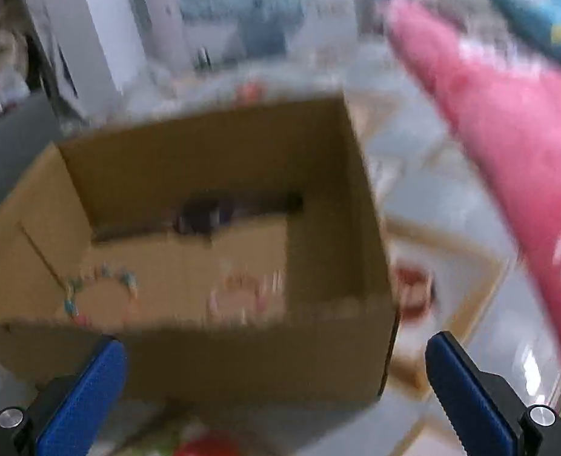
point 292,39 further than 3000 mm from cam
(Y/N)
N
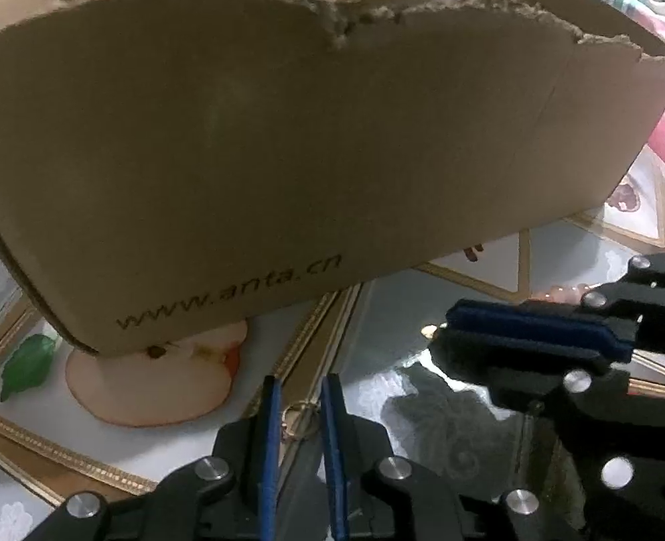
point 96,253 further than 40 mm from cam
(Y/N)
Y
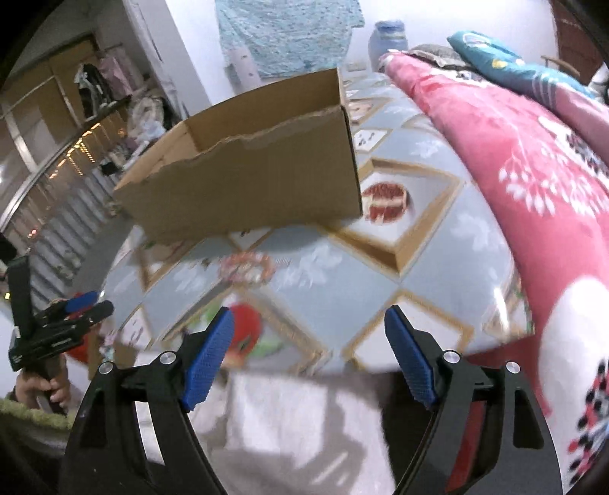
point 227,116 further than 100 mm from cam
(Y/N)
Y
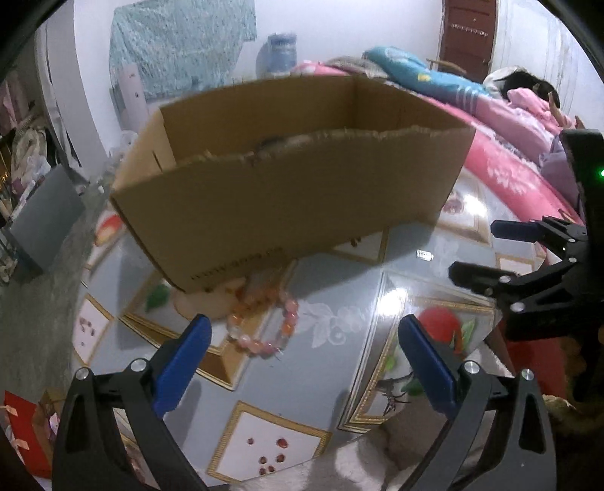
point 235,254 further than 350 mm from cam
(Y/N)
N
